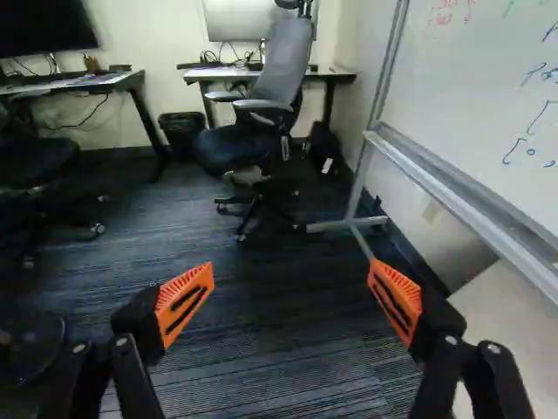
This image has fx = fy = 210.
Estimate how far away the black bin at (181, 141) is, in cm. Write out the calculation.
Actual span: about 44.4 cm
Opposite edges: (181, 112), (181, 161)
Span in the image = 161 - 112 = 49 px
Depth = focal length * actual span / span in the image = 210 * 44.4 / 49 = 190.3 cm
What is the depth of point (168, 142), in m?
1.904
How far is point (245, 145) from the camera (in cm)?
107.3
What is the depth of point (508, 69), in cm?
40.9
